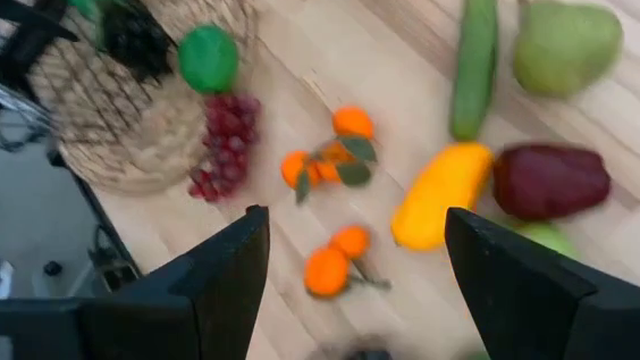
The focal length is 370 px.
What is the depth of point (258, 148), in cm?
44.9
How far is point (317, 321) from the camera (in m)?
0.398
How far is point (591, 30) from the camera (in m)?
0.278
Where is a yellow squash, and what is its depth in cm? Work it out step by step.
Position in the image: (451, 180)
Edges: (400, 244), (485, 146)
Size in pixels = √((485 − 400)² + (244 − 146)²) = 130 px
Physical size ≈ 11.7 cm
Distance from the camera = focal length × physical size ÷ size in pixels = 370 × 11.7 ÷ 130 = 33.3 cm
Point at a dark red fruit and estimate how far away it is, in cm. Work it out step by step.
Position in the image: (552, 178)
Edges: (552, 145), (552, 218)
Size in pixels = 218 − 145 = 73 px
Physical size ≈ 5.8 cm
Distance from the camera = focal length × physical size ÷ size in pixels = 370 × 5.8 ÷ 73 = 29.4 cm
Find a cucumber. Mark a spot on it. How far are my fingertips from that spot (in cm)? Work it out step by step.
Where the fingertips would meet: pixel (363, 221), depth ≈ 10.9 cm
Cucumber: pixel (476, 45), depth ≈ 34.0 cm
Forward = object depth − fingertip depth = 34.0 − 10.9 = 23.1 cm
Right of the fingertips ≈ 12.8 cm
Down from the fingertips ≈ -12.3 cm
Total distance = √(forward² + right² + down²) = √(23.1² + 12.8² + (-12.3)²) = 29.1 cm
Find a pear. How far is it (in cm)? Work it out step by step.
Position in the image: (570, 40)
Edges: (563, 96), (572, 4)
Size in pixels = √((572 − 563)² + (96 − 4)²) = 92 px
Physical size ≈ 7.3 cm
Distance from the camera = focal length × physical size ÷ size in pixels = 370 × 7.3 ÷ 92 = 29.4 cm
